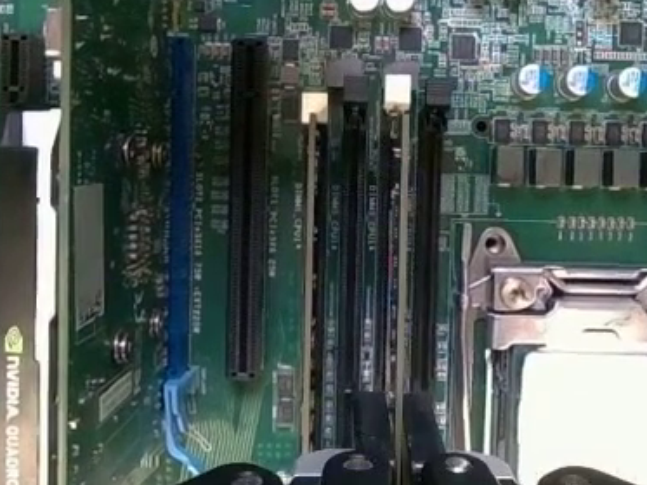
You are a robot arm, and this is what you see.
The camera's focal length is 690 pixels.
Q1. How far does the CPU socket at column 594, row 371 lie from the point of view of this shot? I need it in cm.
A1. The depth is 18.4 cm.

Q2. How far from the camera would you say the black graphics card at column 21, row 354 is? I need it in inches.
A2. About 4.8 in from the camera.

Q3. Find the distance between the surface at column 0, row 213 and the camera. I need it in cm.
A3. The camera is 11.9 cm from the surface at column 0, row 213.

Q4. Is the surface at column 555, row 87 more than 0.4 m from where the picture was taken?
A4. no

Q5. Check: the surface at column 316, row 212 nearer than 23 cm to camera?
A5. yes

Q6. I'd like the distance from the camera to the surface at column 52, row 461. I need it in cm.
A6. It's roughly 12.4 cm from the lens.

